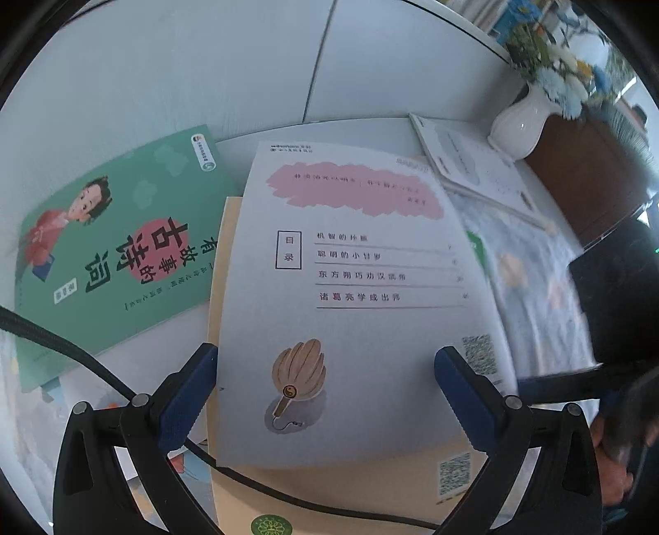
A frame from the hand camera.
Where in the image can you see the fan drawing?
=> <299, 371>
Can the camera see the white wall panels right now? (yes/no)
=> Yes.
